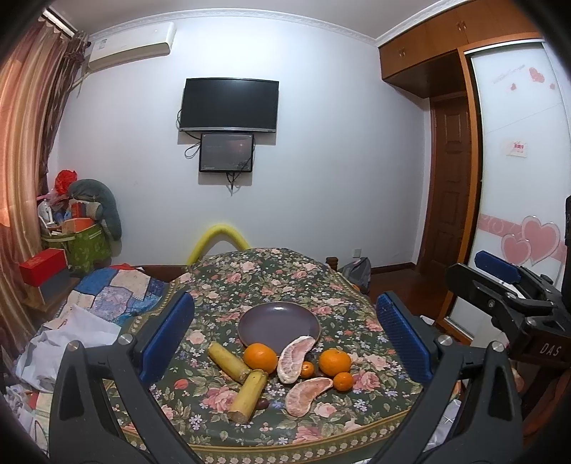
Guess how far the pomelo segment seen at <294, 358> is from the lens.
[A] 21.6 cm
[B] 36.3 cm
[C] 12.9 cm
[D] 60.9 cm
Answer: B
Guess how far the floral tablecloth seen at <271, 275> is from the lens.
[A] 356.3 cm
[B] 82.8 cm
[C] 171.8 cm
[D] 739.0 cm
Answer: B
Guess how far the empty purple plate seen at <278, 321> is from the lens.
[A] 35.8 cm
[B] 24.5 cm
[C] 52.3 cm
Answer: C
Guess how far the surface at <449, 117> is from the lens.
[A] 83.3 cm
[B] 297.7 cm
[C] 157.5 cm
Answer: C
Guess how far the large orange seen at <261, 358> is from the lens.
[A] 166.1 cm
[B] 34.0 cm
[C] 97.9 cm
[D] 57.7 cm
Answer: B
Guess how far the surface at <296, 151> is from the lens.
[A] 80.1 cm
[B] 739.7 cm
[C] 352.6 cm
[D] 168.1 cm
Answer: D
